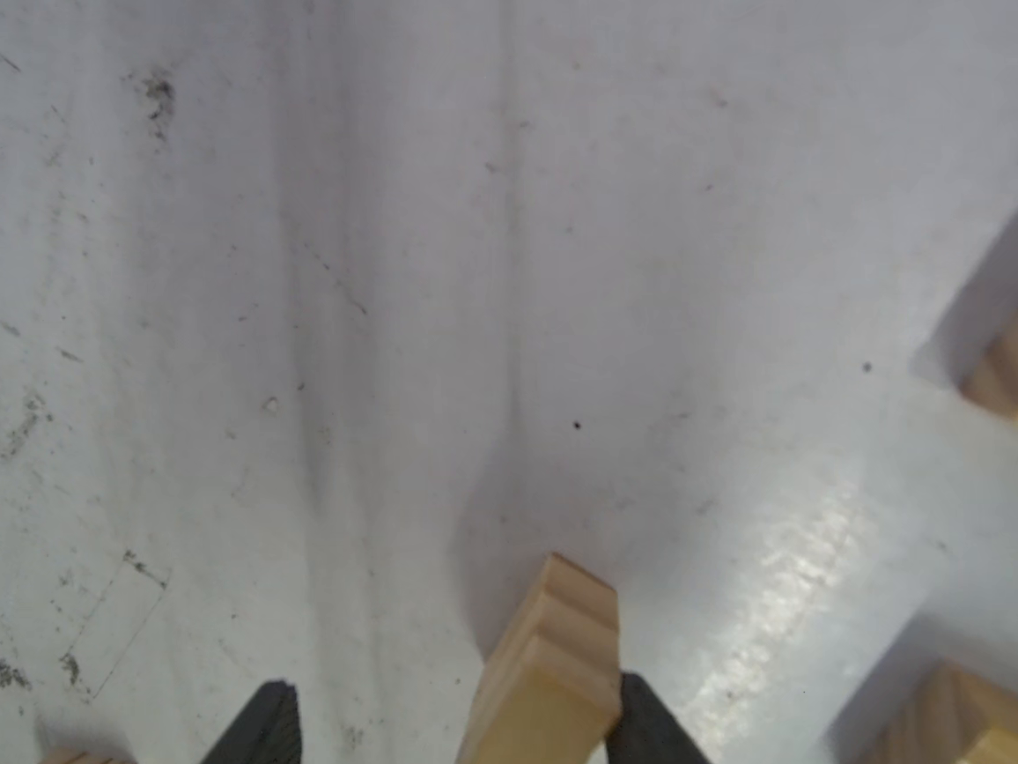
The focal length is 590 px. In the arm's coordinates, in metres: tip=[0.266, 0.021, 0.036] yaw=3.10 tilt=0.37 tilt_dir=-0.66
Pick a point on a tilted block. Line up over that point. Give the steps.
Tilted block: at (544, 706)
Going straight down, the gripper lands at: (489, 612)
Gap right in the picture: about 0.015 m
Gap up in the picture: about 0.007 m (as if seen from straight overhead; perspective puts the point's pixel below the landing spot)
Picture right, in the arm's axes = (cos(yaw), sin(yaw)) = (cos(3.10), sin(3.10)) = (-0.999, 0.042)
Picture up, in the arm's axes = (-sin(yaw), cos(yaw)) = (-0.042, -0.999)
Move = gap right * picture right + gap up * picture up = 0.015 * (-0.999, 0.042) + 0.007 * (-0.042, -0.999) = (-0.015, -0.006) m
Target = tip + move = (0.266, 0.021) + (-0.015, -0.006) = (0.251, 0.015) m
Distance to move = sqrt((-0.015)^2 + (-0.006)^2) = 0.016 m
Lined up before moving (within 0.02 m)? 0.016 < 0.02, so yes
